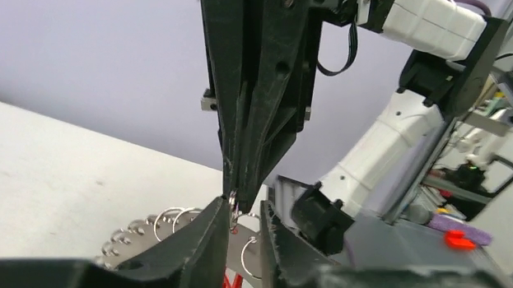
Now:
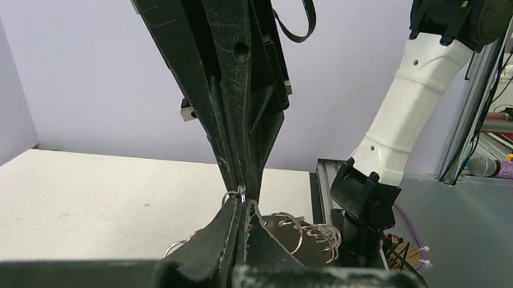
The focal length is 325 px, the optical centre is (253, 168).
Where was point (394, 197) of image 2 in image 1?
[347, 227]
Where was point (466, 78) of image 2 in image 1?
[423, 134]
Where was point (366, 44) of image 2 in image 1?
[346, 81]
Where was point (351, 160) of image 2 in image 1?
[319, 183]
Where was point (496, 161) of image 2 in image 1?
[430, 212]
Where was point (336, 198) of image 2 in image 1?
[295, 216]
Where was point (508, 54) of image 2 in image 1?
[459, 122]
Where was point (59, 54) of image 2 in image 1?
[36, 2]
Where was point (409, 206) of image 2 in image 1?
[351, 237]
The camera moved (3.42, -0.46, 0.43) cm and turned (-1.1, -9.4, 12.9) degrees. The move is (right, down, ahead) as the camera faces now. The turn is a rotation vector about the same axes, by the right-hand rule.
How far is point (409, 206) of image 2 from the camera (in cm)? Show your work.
In image 1: (351, 237)
Lens distortion: small
With the camera's turn undone = (351, 237) rotated by (1.1, 9.4, -12.9) degrees = (425, 204)
Parallax in x = 425 - 409 = 16 px
Pixels from centre = 425 - 253 = 172 px
Depth = (focal length · move right - pixels from centre · move ahead) / parallax = (325 · 3.42 - 172 · 0.43) / 16 = (1111.5 - 73.96) / 16 = 1037.54 / 16 = 64.8 cm
